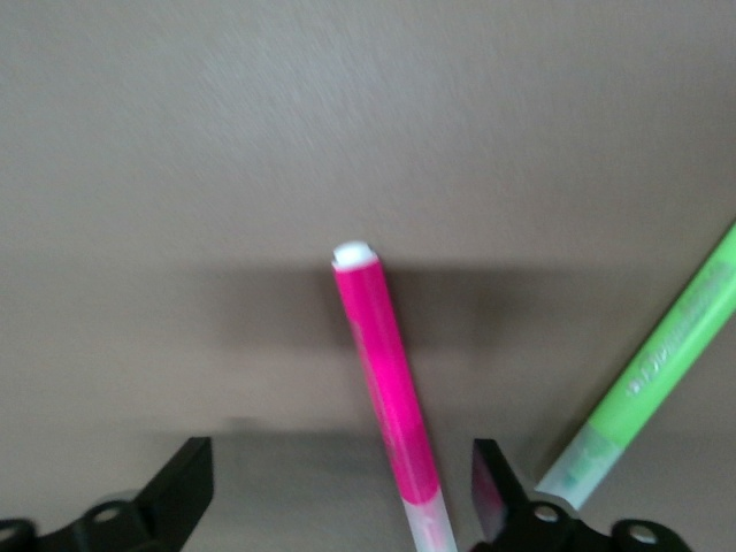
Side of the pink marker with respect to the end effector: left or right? right
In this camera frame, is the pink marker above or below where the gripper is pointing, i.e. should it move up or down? up
